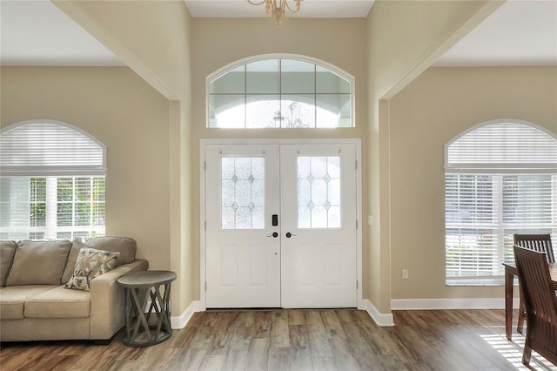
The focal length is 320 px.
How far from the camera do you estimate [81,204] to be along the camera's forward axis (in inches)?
165

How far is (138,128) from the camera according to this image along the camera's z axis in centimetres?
416

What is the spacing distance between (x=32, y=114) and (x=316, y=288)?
14.2ft

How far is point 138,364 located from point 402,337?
8.38 ft

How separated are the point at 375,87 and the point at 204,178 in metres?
2.38

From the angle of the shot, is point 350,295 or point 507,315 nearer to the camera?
point 507,315

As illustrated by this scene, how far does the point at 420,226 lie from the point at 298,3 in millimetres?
3109

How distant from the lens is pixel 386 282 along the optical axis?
3.62 m

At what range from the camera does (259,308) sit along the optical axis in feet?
13.3

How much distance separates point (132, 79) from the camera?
4176 millimetres

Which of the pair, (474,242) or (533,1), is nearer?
(533,1)

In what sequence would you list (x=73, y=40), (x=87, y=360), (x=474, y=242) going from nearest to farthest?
(x=87, y=360), (x=73, y=40), (x=474, y=242)

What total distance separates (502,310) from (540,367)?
1.48m

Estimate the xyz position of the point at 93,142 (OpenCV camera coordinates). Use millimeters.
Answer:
(-2429, -566, 4172)

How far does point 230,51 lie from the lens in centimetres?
412

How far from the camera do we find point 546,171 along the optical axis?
4.21 meters

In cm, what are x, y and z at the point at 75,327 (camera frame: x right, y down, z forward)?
(-198, 138, 310)

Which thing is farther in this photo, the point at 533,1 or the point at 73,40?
the point at 73,40

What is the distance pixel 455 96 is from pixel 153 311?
4.83 metres

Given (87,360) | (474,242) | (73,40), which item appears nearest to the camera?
(87,360)

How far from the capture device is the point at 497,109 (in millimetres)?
4211

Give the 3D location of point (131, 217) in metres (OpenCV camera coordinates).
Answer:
(-1.90, 0.41, 4.12)

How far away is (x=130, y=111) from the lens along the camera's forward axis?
164 inches
